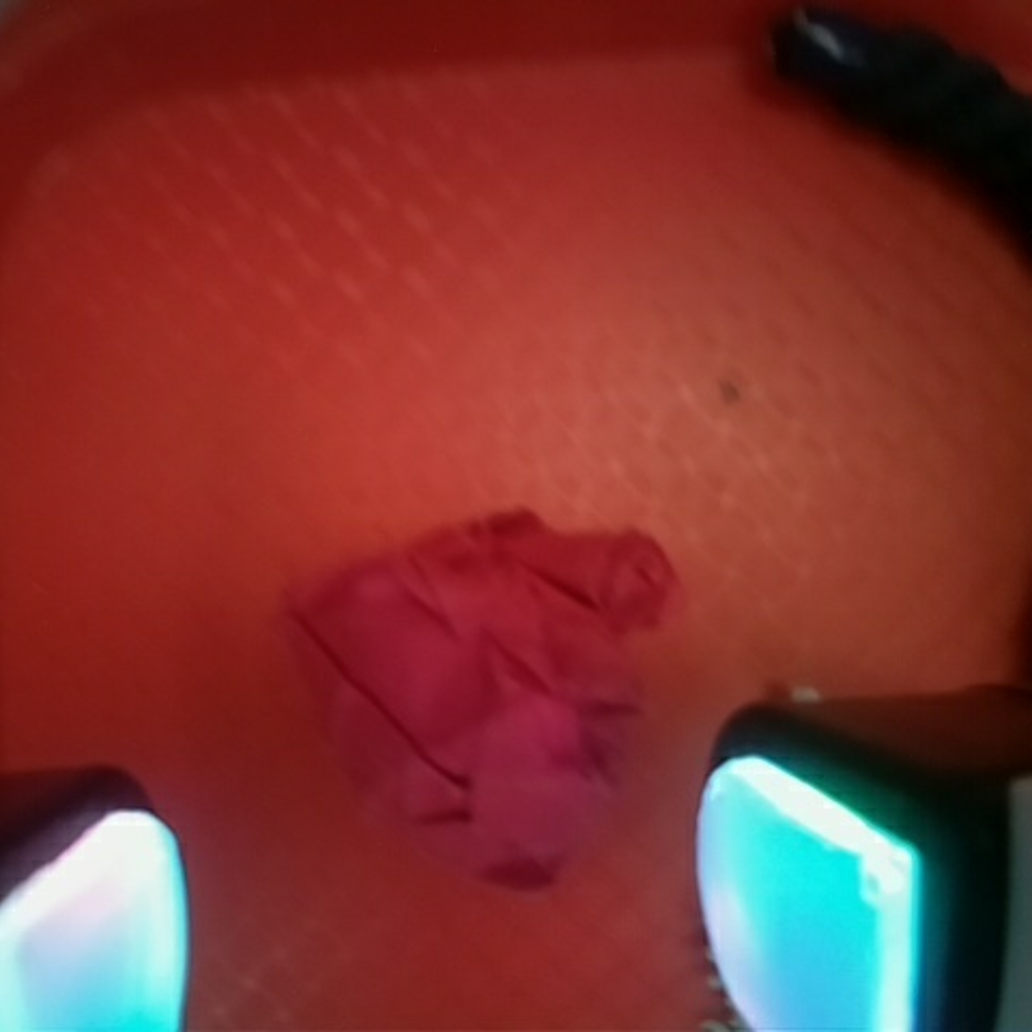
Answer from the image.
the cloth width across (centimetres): 6
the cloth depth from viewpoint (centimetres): 12
